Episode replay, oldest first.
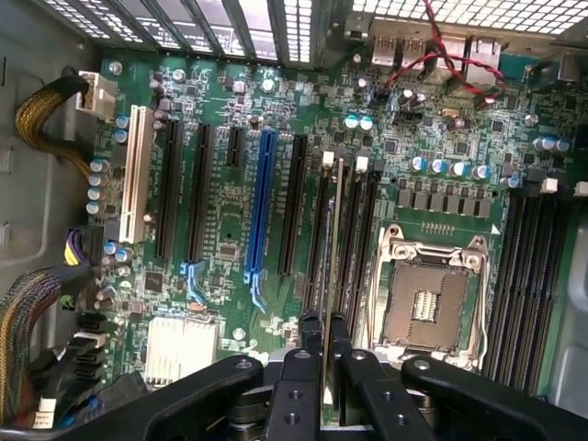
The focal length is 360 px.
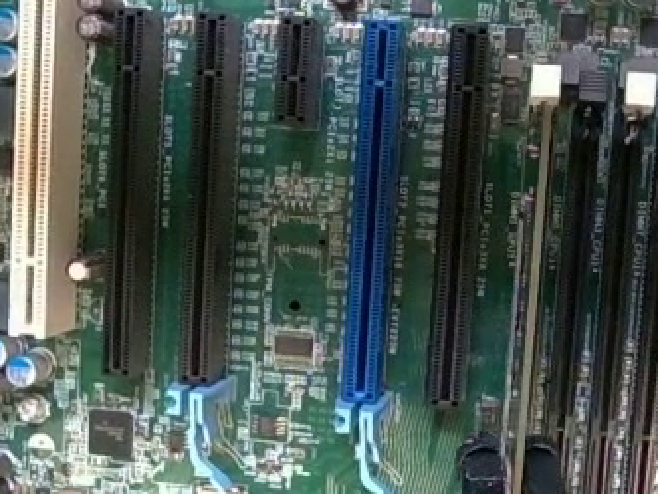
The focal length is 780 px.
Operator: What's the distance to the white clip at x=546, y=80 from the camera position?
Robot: 166 mm
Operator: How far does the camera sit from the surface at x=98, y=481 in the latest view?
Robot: 216 mm
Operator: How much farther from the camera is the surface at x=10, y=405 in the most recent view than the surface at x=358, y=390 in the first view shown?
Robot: 129 mm
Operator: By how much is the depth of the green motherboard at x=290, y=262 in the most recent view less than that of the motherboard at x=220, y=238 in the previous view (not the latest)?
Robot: 41 mm
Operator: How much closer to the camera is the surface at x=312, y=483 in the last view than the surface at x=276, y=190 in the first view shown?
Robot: 36 mm
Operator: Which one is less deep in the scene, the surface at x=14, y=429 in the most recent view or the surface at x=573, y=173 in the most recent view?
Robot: the surface at x=573, y=173 in the most recent view
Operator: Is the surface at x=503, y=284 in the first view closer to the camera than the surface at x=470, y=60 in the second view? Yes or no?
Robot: no
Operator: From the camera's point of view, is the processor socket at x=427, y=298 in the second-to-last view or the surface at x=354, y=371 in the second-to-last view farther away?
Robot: the processor socket at x=427, y=298 in the second-to-last view
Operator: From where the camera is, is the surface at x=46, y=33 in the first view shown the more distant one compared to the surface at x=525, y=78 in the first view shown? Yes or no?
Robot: no
